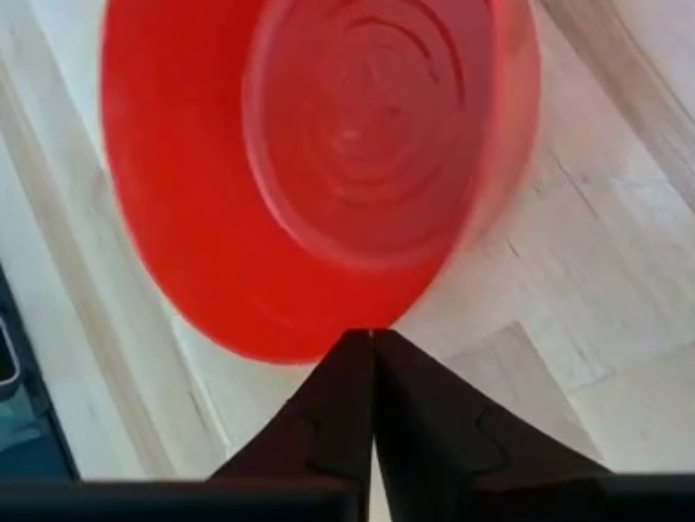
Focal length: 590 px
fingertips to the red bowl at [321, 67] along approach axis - 76mm
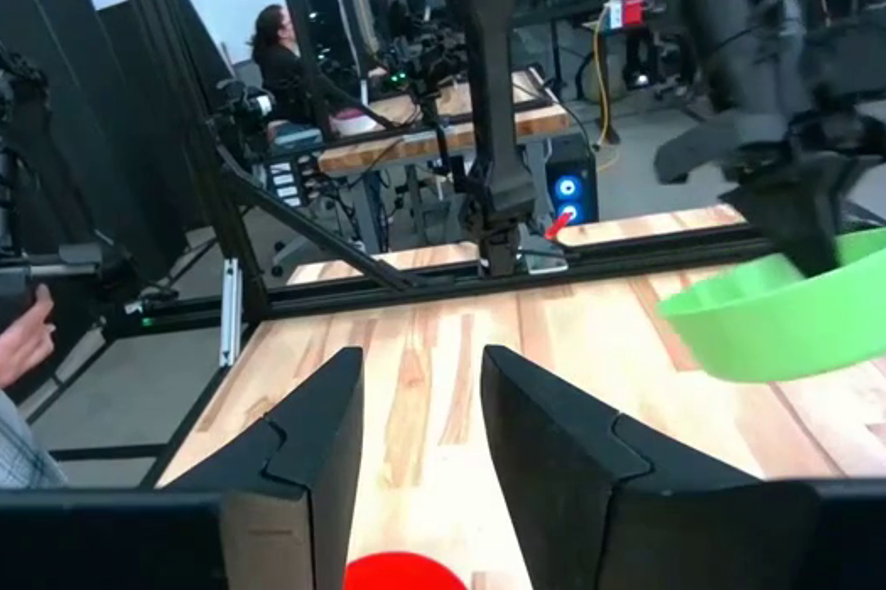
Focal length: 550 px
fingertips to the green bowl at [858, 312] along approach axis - 150mm
